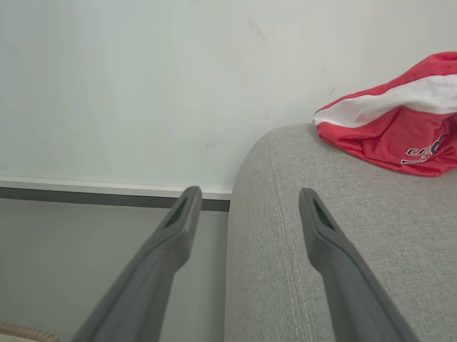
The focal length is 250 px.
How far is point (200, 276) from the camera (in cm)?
51.6
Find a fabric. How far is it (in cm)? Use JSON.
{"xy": [427, 122], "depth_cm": 21.4}
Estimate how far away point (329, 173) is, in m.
0.258
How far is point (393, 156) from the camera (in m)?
0.247
